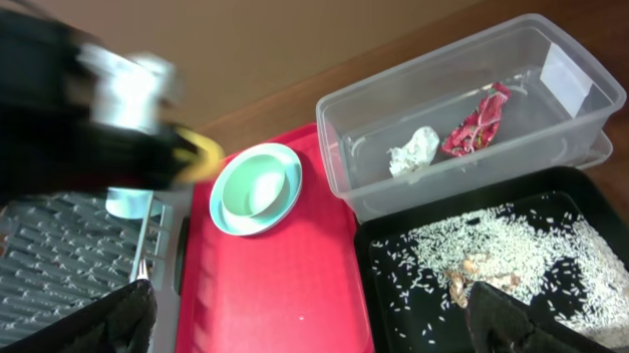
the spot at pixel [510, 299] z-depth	8.0 centimeters.
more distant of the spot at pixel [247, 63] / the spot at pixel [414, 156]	The spot at pixel [247, 63].
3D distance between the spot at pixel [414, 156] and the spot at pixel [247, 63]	41.0 centimeters.
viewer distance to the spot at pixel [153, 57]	63.4 centimeters.
